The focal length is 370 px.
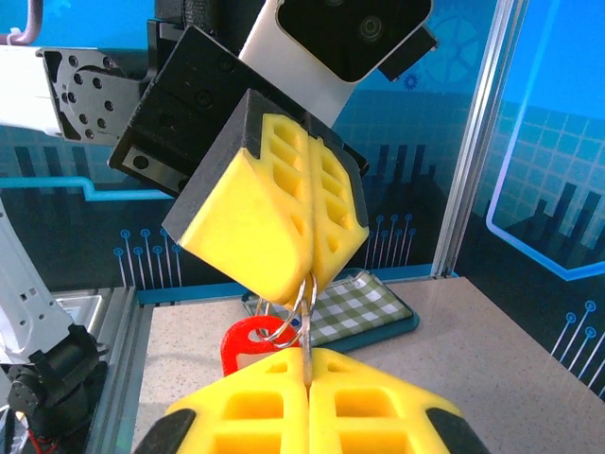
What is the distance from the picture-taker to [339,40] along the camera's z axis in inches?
5.41

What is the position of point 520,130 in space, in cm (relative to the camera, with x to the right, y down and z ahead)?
(42.1, -19.4, 71.4)

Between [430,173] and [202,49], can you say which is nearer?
[202,49]

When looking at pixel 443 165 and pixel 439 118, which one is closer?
pixel 439 118

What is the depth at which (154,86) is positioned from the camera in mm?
133

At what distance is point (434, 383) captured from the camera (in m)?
0.59

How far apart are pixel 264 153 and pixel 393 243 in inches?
32.55

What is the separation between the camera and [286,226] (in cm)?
9.1

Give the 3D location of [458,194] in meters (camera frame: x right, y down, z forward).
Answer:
(0.359, -0.084, 0.854)

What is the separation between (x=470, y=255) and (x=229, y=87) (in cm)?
85.1

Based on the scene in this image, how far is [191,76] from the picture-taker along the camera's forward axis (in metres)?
0.13

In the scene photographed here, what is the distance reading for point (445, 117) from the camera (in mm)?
780

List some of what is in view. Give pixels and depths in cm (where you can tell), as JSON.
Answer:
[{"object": "keys", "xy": [307, 326], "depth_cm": 8.7}, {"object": "red tag", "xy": [244, 345]}, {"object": "table", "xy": [492, 358], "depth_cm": 64.9}, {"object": "wire keyring", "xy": [296, 311]}]

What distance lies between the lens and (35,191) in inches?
25.28

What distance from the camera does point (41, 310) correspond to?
0.41m

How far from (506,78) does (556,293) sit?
42.8 centimetres

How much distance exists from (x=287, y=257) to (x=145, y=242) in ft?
2.34

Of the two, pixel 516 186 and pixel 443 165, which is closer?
pixel 516 186
